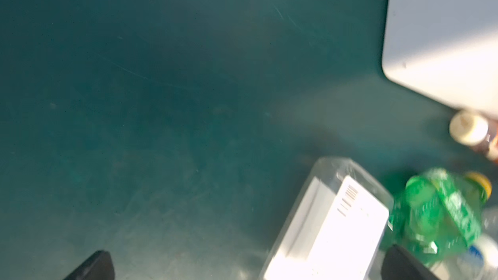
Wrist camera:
Current distance from fingertips to the green bottle at (434, 221)?

22.8 cm

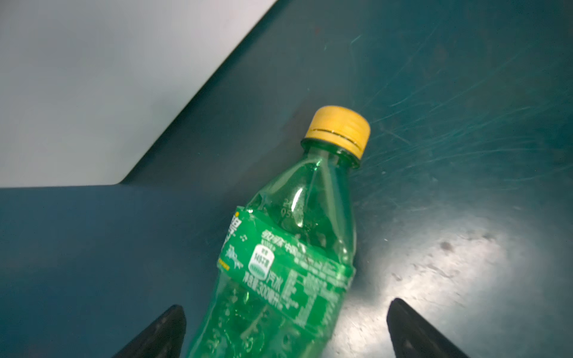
Current distance from fingertips to the green bottle at (289, 246)?

2.8 cm

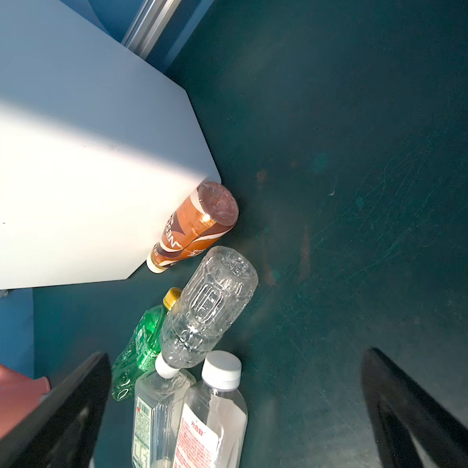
Current distance from fingertips to the brown bottle at (203, 218)?

18.9 cm

